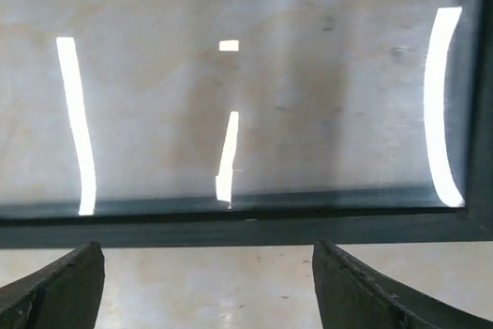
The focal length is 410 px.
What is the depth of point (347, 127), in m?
0.180
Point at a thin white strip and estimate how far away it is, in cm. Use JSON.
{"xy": [448, 14], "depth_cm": 15.5}
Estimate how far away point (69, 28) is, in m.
0.184
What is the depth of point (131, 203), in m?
0.217
